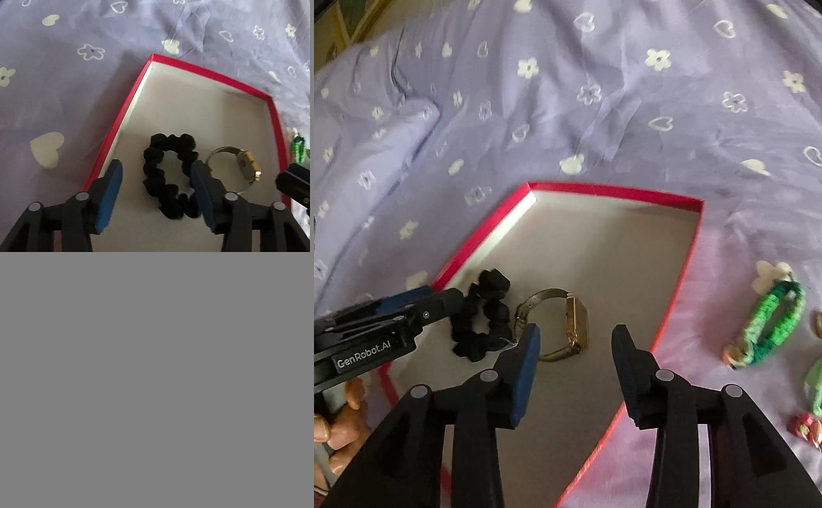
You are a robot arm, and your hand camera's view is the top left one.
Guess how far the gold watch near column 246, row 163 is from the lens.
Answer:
168 mm.
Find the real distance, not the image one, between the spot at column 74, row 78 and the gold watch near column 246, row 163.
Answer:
227 mm.
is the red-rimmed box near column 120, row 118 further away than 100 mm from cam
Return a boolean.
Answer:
True
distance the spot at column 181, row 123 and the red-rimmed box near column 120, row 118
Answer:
74 mm.
